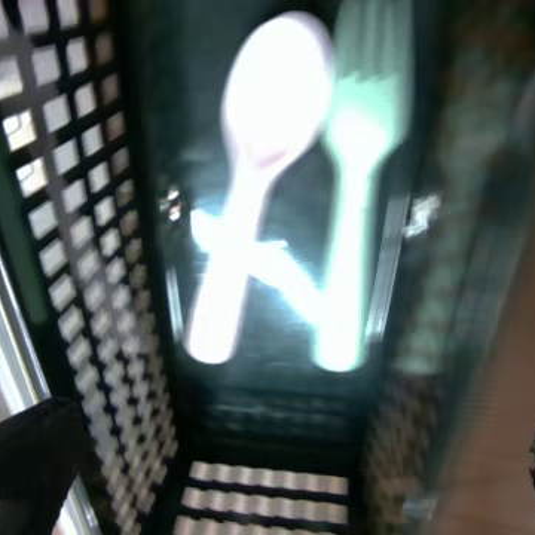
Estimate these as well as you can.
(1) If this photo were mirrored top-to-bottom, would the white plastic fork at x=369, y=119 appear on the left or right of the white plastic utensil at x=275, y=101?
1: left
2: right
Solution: 2
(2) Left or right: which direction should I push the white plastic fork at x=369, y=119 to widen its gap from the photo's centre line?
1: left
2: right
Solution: 2
